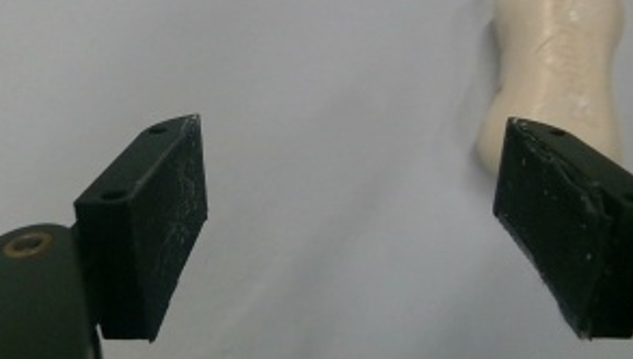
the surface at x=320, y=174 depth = 192 mm
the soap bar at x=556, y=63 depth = 169 mm
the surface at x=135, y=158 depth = 86 mm
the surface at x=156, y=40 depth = 209 mm
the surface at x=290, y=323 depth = 176 mm
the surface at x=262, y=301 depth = 179 mm
